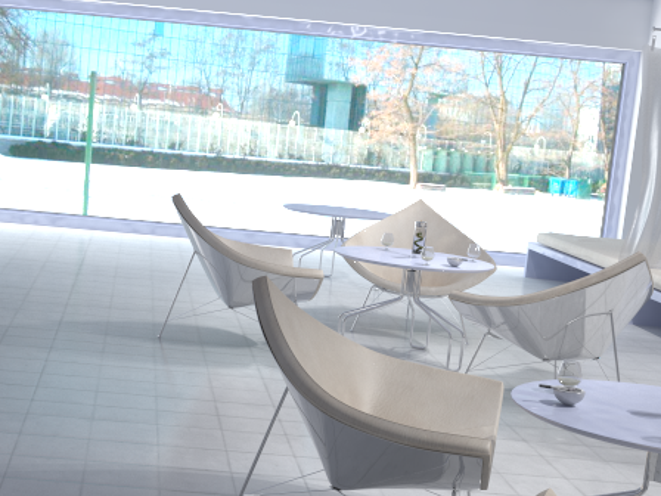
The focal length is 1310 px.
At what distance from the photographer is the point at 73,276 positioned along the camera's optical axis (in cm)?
858

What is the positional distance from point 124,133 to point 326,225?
2264mm

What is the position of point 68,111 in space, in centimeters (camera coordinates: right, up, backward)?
(-263, 138, -1299)

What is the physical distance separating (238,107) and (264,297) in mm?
9605

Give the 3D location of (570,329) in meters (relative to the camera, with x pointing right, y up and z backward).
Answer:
(1.07, -0.37, -6.05)

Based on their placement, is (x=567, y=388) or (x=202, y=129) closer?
(x=567, y=388)

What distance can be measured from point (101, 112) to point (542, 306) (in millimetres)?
7958

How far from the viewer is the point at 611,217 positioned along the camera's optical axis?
480 inches

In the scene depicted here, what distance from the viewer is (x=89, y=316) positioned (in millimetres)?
7156

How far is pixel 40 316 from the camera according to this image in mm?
6988

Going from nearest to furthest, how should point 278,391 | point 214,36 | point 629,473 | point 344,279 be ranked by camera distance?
point 629,473
point 278,391
point 344,279
point 214,36

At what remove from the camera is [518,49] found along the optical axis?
1188 centimetres

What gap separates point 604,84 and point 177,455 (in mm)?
9987

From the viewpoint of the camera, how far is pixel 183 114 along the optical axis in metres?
13.2

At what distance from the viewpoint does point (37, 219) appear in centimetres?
1146

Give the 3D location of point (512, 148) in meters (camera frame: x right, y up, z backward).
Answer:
(1.83, 1.01, -13.66)

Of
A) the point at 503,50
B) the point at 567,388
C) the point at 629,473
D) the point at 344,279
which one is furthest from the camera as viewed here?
the point at 503,50

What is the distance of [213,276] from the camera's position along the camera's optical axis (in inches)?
262

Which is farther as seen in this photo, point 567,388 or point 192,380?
point 192,380

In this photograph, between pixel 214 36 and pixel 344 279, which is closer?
pixel 344 279

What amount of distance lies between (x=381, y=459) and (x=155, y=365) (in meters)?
2.77

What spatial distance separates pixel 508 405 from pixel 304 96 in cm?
763

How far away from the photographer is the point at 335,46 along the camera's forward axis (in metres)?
13.3
